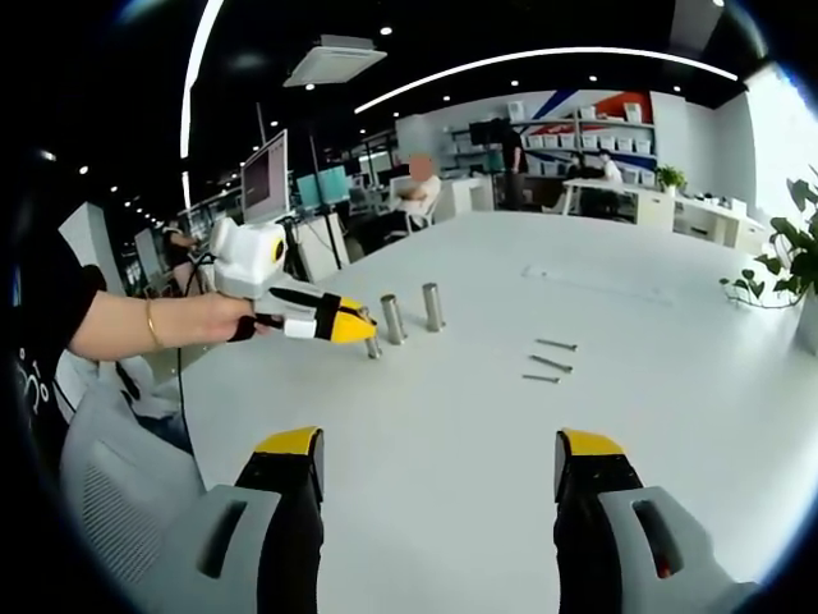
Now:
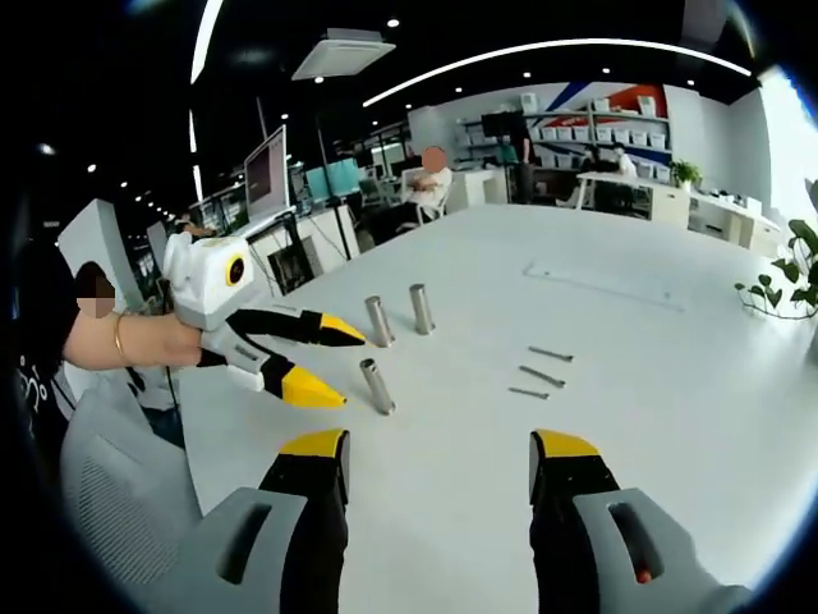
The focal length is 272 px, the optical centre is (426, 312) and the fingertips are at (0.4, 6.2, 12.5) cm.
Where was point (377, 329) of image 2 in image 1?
[391, 327]
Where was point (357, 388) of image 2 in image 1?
[371, 381]
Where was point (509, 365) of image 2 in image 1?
[519, 355]
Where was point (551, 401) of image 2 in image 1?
[562, 384]
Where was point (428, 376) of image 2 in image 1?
[443, 369]
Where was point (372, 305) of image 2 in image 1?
[387, 303]
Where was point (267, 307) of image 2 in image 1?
[294, 287]
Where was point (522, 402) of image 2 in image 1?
[533, 387]
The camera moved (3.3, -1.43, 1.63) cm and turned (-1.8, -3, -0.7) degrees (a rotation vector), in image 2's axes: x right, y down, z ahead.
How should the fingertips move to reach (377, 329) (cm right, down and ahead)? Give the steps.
Match in image 1: (391, 327)
Lens distortion: small
Corrected for the turn = (391, 327) rotated by (1.8, 3, 0.7) degrees = (405, 318)
Shift in x = 405 - 377 = 28 px
Pixels from centre = 405 - 426 = -21 px
Depth = (focal length × move right - pixels from centre × move ahead) / shift = (272 × 3.3 - (-21) × 1.63) / 28 = (897.6 - (-34.23)) / 28 = 931.83 / 28 = 33.3 cm
Right of the camera = (x - centre x) × depth / focal length = (377 - 426) × 33.3 / 272 = -6.0 cm
Down from the camera = (y - centre y) × depth / focal length = (329 - 312) × 33.3 / 272 = 2.1 cm
Offset = (right, down, depth) - fingertips = (-6.0, 2.1, 33.3) - (0.4, 6.2, 12.5) = (-6.4, -4.1, 20.8) cm
Between the fingers? no
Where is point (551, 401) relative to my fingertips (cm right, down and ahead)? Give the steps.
Match in image 1: (562, 384)
Lens distortion: too large to triangulate
Depth ≈ 22.3 cm
Right of the camera ≈ 11.5 cm
Down from the camera ≈ 8.1 cm
Offset = (right, down, depth) - fingertips = (11.5, 8.1, 22.3) - (0.4, 6.2, 12.5) = (11.1, 1.9, 9.8) cm
Between the fingers? no
